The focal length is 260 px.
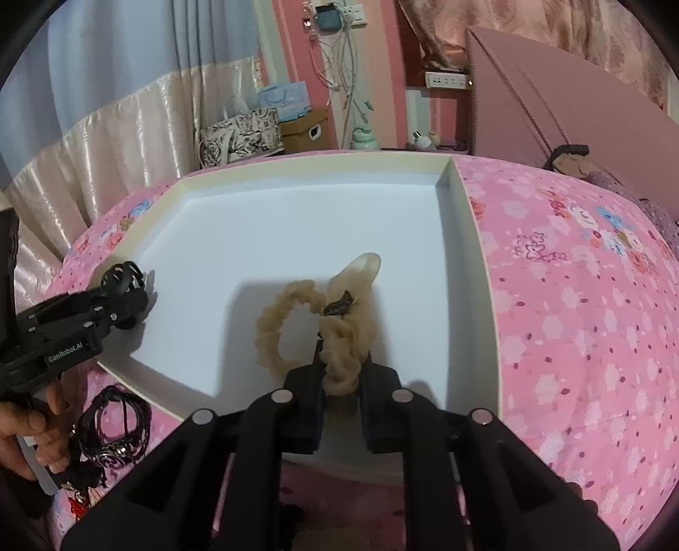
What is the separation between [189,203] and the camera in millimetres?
296

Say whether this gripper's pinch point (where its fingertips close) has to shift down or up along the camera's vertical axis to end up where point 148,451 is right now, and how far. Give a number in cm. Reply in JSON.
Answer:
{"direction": "down", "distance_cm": 6.7}

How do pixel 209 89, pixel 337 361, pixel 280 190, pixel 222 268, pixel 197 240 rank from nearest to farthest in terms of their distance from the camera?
pixel 337 361 < pixel 222 268 < pixel 197 240 < pixel 280 190 < pixel 209 89

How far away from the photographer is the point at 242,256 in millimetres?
204

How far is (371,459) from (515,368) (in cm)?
8.8

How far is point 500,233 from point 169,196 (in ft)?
1.171

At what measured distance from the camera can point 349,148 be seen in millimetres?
959

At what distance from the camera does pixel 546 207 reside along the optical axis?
17.8 centimetres

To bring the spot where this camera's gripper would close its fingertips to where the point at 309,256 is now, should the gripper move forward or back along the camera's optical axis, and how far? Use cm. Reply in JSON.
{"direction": "forward", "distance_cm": 6.1}

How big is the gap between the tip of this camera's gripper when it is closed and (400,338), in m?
0.033

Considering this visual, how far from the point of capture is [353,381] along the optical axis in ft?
0.309

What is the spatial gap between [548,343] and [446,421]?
3.80 inches

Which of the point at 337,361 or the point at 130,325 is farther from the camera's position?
the point at 130,325

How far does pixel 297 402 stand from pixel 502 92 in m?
0.939

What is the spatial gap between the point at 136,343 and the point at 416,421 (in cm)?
20.5

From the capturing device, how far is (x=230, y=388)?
12.8cm

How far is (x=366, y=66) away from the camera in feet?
2.283

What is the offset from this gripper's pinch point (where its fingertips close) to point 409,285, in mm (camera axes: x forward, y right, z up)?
(30, 42, 32)

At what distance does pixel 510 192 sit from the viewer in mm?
202

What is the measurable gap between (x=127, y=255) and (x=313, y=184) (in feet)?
0.722

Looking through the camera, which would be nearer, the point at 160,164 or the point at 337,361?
the point at 337,361

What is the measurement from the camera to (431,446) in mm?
53

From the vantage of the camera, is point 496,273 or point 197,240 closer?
point 496,273

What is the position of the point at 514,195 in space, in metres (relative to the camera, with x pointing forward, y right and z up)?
(0.197, 0.165, 0.078)

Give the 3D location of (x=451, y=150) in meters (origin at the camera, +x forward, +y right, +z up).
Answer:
(0.793, 0.398, 0.457)

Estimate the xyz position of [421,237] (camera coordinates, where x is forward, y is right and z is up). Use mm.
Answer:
(186, 60, 30)

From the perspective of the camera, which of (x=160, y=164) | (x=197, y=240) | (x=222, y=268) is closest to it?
(x=222, y=268)
